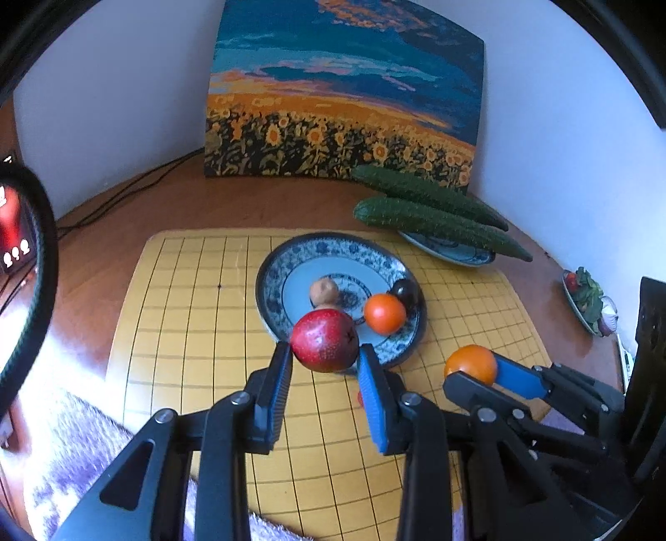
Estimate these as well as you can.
depth to the spot at pixel x=425, y=401: 2.9 inches
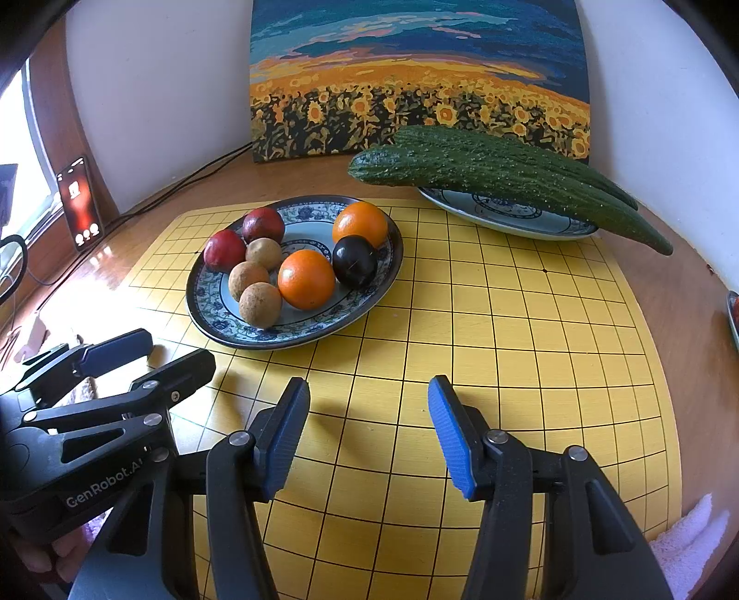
depth to the spot at pixel x=462, y=527: 3.3 inches
